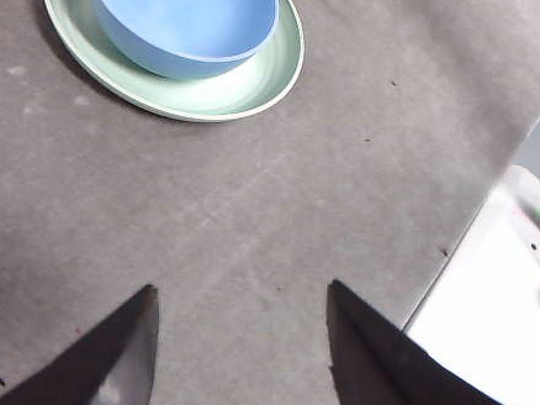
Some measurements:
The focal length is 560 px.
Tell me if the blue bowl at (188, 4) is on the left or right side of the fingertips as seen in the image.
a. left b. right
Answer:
a. left
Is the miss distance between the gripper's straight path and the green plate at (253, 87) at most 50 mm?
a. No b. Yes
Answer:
b. Yes
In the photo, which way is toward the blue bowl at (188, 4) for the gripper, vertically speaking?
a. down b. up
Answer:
b. up
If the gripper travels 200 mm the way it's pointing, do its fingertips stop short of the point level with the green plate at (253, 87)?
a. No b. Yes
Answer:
b. Yes
